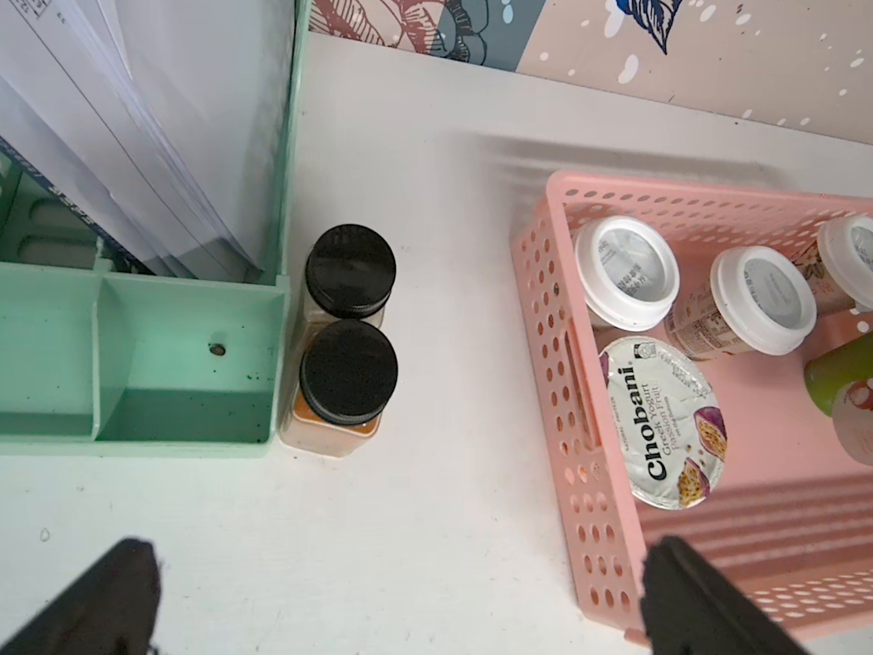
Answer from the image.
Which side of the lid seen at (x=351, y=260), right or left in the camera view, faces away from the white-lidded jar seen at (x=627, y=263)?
left
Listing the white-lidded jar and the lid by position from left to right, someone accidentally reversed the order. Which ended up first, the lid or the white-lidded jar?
the white-lidded jar
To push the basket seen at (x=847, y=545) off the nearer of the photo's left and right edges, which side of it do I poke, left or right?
left
